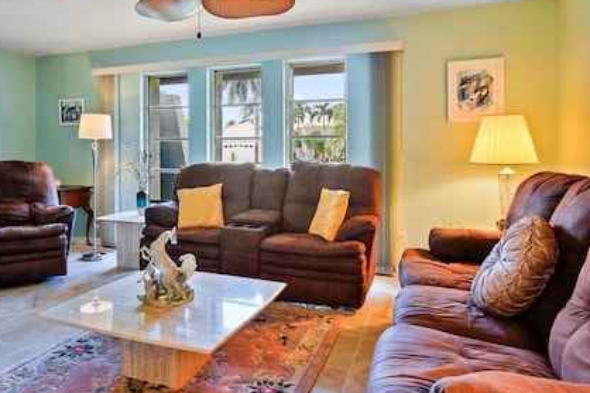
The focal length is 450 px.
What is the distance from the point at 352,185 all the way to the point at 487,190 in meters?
1.24

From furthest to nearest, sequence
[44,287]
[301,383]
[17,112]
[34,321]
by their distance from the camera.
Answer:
[17,112], [44,287], [34,321], [301,383]

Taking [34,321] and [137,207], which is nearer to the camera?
[34,321]

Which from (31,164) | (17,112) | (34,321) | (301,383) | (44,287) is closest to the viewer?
(301,383)

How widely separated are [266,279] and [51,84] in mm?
4143

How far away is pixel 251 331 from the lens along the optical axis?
2.90 metres

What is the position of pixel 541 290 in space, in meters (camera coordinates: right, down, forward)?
(0.99, 0.37, 1.95)

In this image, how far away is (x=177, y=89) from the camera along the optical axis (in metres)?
5.12

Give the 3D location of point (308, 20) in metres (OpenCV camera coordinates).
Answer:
(0.12, -1.72, 4.29)

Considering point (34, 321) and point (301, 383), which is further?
point (34, 321)

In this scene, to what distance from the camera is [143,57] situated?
5056mm

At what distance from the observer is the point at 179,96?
511 cm

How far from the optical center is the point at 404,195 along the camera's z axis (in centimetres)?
433

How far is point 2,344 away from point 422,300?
7.82 feet

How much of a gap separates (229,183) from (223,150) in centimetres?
84

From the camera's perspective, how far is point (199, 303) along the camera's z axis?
2309mm

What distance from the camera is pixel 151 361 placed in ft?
6.97

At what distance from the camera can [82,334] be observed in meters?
2.73

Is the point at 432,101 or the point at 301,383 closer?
the point at 301,383

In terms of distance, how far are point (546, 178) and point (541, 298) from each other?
86cm

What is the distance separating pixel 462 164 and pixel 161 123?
3339mm

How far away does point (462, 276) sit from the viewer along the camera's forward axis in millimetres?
2584

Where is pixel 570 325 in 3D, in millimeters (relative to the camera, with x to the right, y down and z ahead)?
(916, 427, 1631)
